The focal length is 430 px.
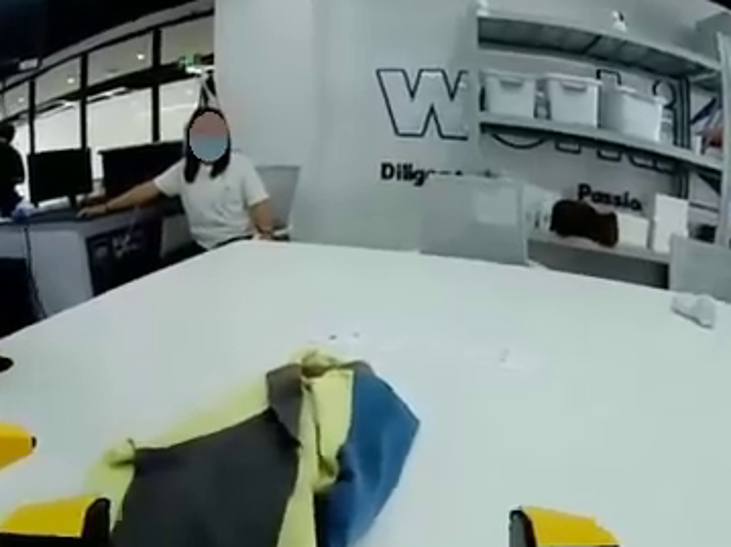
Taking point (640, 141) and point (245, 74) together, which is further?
point (245, 74)

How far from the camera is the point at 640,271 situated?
7.507 feet

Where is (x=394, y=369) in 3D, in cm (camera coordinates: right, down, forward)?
(3.5, 11.3, 50.3)

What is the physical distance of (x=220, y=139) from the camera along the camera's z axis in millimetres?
1964

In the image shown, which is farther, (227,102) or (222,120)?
(227,102)

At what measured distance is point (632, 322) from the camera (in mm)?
710

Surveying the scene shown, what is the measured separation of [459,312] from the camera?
0.712 meters

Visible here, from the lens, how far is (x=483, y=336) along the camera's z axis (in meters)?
0.616

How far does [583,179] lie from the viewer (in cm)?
244.8

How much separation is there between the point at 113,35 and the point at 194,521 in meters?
4.622

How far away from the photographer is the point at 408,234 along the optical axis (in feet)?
9.156

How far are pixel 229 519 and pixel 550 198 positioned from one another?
7.205 feet

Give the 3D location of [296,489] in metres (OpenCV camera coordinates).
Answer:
(-0.044, 0.148, 0.266)

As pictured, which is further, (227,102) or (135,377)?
(227,102)

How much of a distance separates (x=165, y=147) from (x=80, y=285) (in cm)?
174.3

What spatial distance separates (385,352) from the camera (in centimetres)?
54.4

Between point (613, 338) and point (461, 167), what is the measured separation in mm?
2142

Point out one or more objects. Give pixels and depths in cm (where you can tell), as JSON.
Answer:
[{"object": "desk stand shelves", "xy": [591, 137]}, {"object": "seated person", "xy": [212, 190], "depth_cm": 201.8}]
